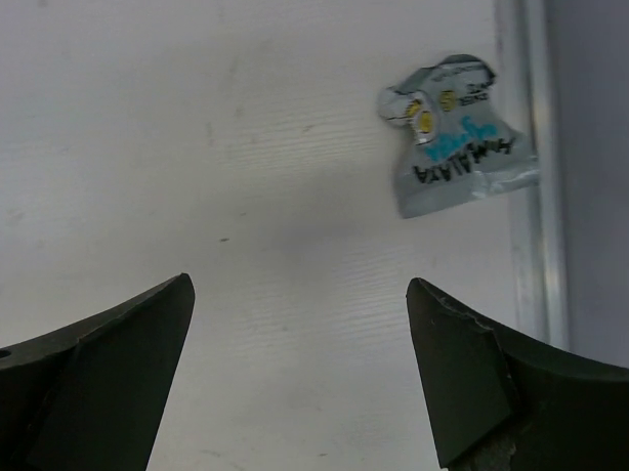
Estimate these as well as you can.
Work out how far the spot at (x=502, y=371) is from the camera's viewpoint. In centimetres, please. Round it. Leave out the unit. 7
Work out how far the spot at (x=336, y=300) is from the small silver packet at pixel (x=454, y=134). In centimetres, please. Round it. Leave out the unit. 13
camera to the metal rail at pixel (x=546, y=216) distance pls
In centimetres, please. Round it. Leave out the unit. 27
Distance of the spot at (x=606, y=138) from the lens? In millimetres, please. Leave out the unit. 235
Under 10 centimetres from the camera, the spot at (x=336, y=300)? Nope
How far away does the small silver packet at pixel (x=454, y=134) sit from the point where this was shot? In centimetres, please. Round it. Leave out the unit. 23
